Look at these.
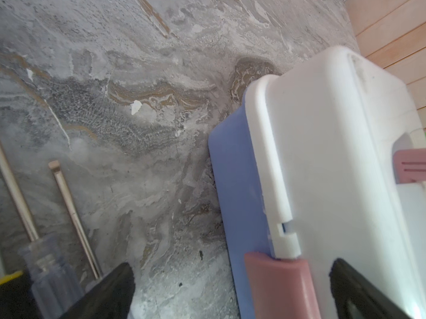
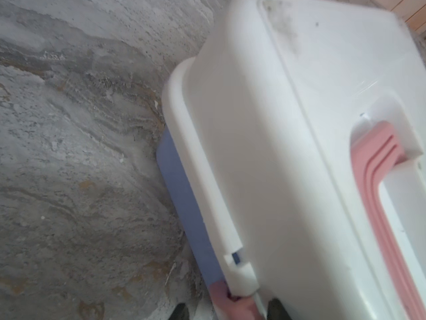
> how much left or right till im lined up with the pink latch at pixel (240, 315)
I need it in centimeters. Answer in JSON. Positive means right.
{"right_cm": 0.6}
